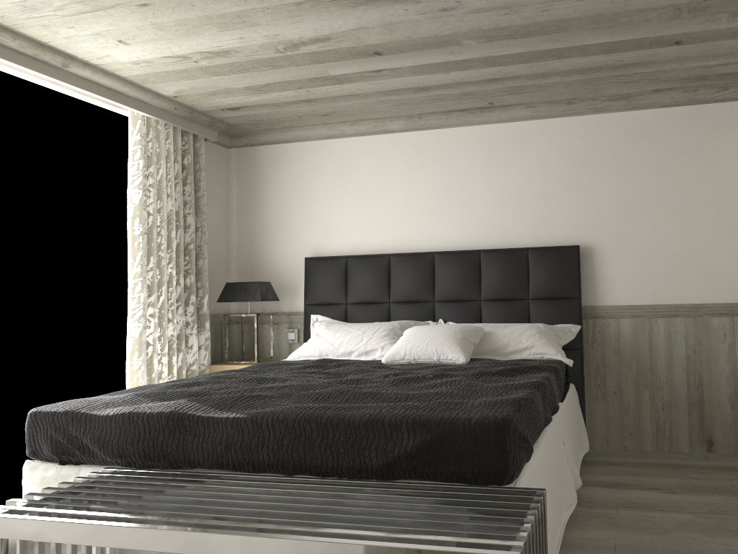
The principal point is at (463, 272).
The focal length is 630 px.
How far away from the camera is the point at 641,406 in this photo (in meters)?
4.95

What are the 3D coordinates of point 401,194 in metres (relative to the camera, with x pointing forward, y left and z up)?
(5.50, 0.54, 0.68)

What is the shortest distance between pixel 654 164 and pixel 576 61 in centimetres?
121

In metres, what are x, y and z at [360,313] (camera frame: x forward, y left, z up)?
(5.39, 0.88, -0.35)

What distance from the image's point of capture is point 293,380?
3.53 metres

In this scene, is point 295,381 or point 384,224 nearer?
point 295,381

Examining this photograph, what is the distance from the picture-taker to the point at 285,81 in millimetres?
4446

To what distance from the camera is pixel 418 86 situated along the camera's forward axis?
462cm

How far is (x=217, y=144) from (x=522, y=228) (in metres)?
2.91

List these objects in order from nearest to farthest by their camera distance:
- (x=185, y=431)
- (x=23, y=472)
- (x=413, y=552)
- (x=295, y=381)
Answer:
(x=413, y=552) < (x=185, y=431) < (x=23, y=472) < (x=295, y=381)

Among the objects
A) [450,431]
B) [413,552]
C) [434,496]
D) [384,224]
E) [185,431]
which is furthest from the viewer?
[384,224]

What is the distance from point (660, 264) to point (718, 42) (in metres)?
1.71

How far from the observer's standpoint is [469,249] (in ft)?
17.5

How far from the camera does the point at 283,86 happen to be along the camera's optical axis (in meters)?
4.55

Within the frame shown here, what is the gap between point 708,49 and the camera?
4.06 meters

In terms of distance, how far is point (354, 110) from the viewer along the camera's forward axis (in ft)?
16.9

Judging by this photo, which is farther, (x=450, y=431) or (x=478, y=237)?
(x=478, y=237)

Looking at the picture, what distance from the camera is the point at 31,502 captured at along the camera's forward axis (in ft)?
7.14

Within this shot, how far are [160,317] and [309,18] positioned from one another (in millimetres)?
2671

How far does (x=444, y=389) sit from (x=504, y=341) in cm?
153

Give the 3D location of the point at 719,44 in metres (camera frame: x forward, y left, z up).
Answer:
(3.99, -1.62, 1.44)

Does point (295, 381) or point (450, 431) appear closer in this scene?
point (450, 431)

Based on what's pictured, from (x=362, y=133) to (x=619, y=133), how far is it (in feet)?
7.26
